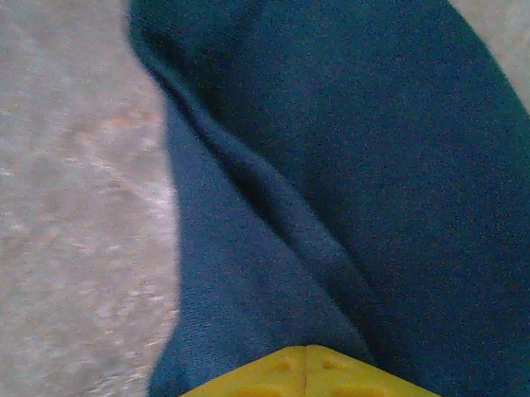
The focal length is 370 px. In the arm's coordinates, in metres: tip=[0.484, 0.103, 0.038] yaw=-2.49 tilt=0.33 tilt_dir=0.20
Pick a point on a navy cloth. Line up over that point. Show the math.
Navy cloth: pixel (398, 189)
Going straight down, the gripper lands at: (320, 339)
Offset right in the image ≈ 0.018 m
Offset up in the image ≈ 0.044 m
Image right, in the arm's axes = (cos(yaw), sin(yaw)) = (cos(-2.49), sin(-2.49)) = (-0.795, -0.606)
Image up, in the arm's axes = (-sin(yaw), cos(yaw)) = (0.606, -0.795)
Move = offset right × image right + offset up × image up = 0.018 × (-0.795, -0.606) + 0.044 × (0.606, -0.795) = (0.012, -0.046) m
New position = tip + move = (0.484, 0.103) + (0.012, -0.046) = (0.496, 0.057) m
Distance to move = √(0.012² + (-0.046)²) = 0.048 m
Lined up to begin with (within 0.02 m)? 0.048 ≥ 0.02, so no
